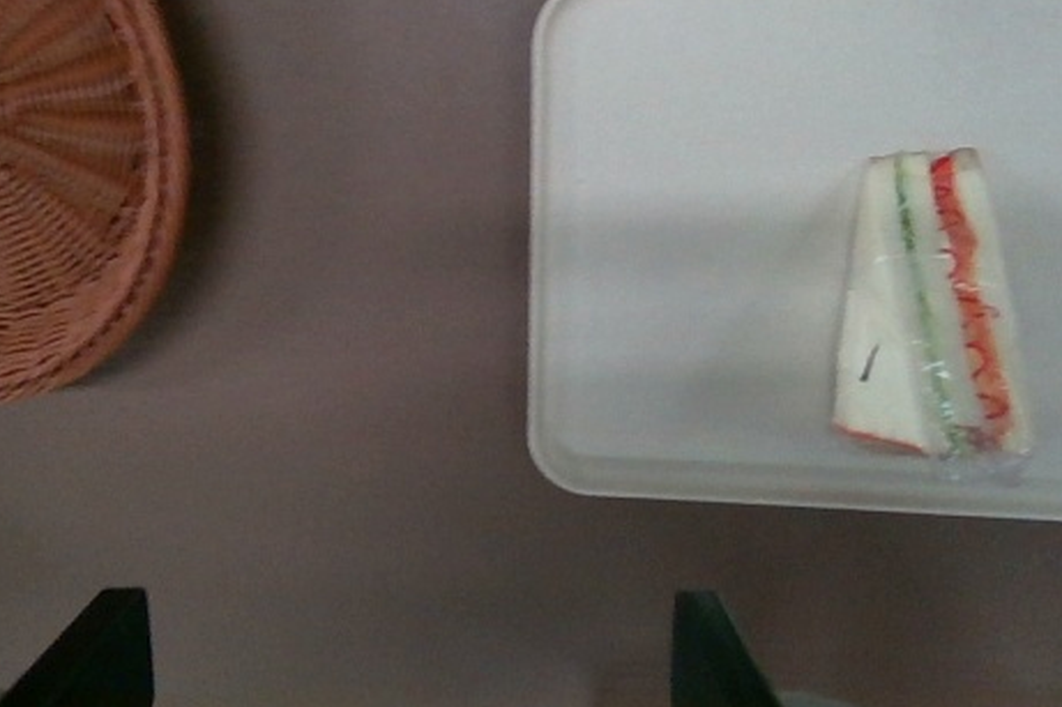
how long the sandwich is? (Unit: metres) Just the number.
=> 0.134
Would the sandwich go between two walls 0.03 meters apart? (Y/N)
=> N
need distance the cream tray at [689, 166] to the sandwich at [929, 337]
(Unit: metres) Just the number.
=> 0.133
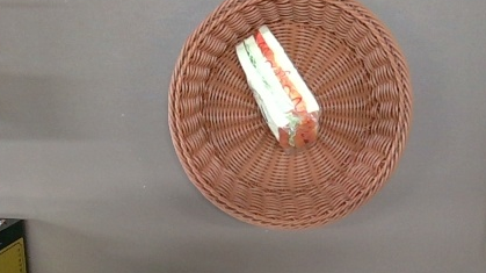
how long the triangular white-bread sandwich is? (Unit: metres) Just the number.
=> 0.152
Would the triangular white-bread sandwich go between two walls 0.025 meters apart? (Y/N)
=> N
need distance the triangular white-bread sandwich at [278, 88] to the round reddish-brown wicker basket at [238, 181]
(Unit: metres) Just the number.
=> 0.156
